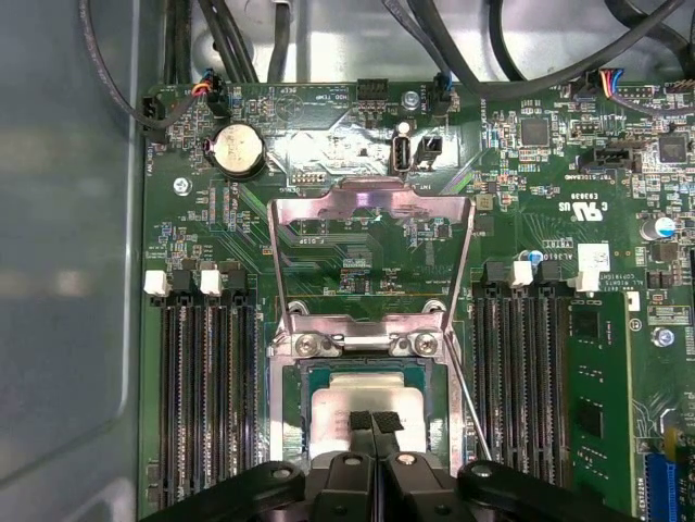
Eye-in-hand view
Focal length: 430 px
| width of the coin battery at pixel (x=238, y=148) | 0.022 m |
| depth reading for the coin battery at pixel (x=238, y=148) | 0.172 m |
